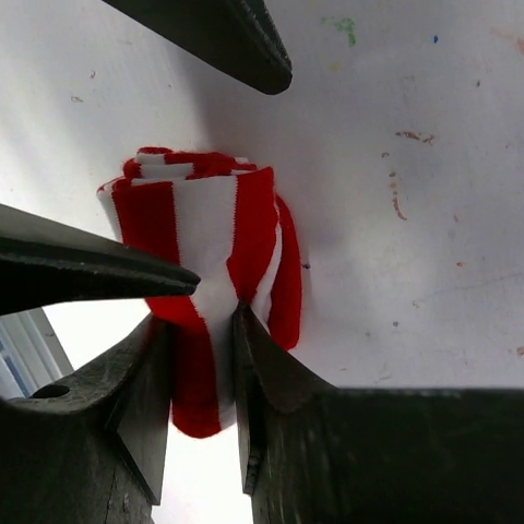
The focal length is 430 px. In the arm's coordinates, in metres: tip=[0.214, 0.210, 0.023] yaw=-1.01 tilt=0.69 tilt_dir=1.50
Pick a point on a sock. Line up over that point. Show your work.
Sock: at (203, 224)
Going straight down, the gripper lands at: (231, 291)
Error right in the picture ~ 0.010 m (measured parallel to the ground, though from here the point appears left of the landing spot)
Error up in the picture ~ 0.041 m
Picture right, in the arm's axes = (cos(yaw), sin(yaw)) = (cos(-1.01), sin(-1.01)) = (0.532, -0.847)
Picture up, in the arm's axes = (-sin(yaw), cos(yaw)) = (0.847, 0.532)
Move = error right * picture right + error up * picture up = 0.010 * (0.532, -0.847) + 0.041 * (0.847, 0.532) = (0.040, 0.013) m
Goal = tip + move = (0.214, 0.210) + (0.040, 0.013) = (0.254, 0.223) m
Distance to move = sqrt(0.040**2 + 0.013**2) = 0.042 m
Lined up before moving (within 0.02 m)? 0.042 >= 0.02, so no
